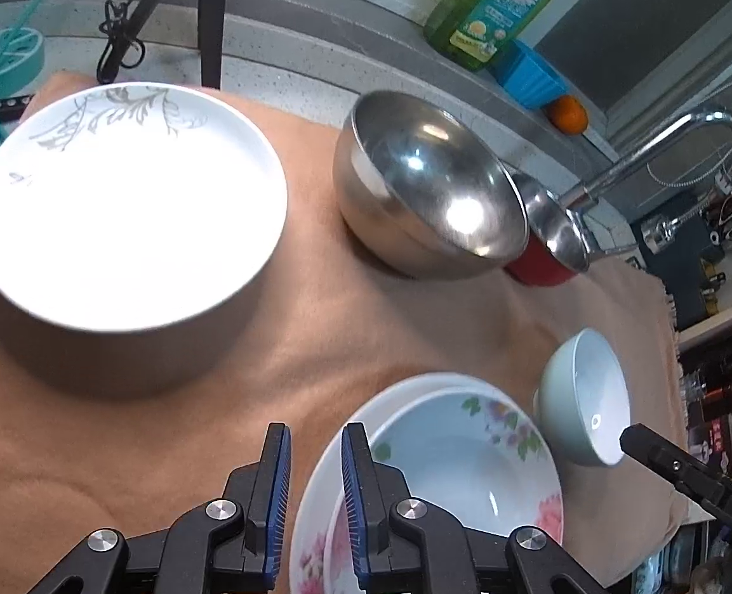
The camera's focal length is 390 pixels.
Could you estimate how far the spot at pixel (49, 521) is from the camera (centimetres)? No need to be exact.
around 11 cm
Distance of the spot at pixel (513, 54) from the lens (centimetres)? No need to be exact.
around 44 cm
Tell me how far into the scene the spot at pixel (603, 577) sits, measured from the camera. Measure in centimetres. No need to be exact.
around 27 cm
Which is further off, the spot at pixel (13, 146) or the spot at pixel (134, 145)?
the spot at pixel (134, 145)
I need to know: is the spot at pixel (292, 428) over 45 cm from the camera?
no
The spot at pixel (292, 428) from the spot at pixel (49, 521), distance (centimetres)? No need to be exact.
around 13 cm
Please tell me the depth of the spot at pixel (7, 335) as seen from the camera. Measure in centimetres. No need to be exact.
around 13 cm
